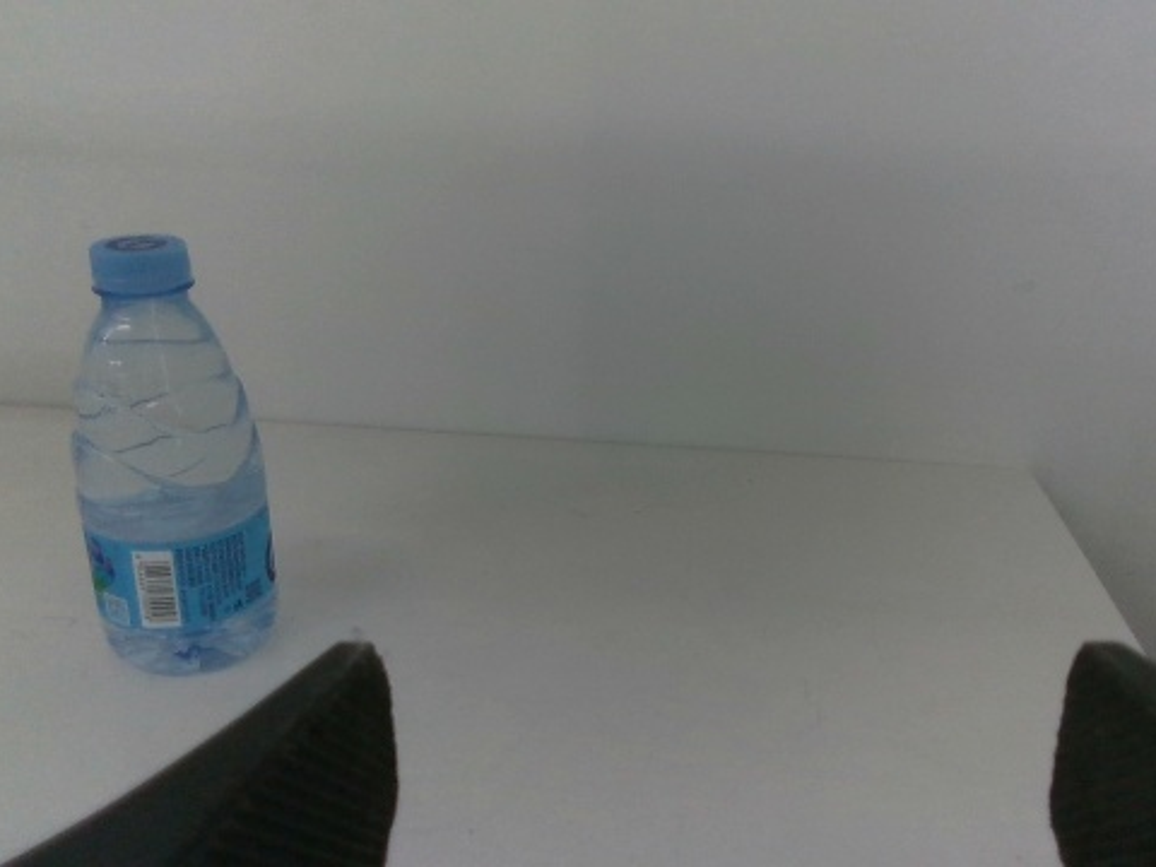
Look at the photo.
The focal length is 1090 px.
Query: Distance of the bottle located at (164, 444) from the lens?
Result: Approximately 0.39 metres
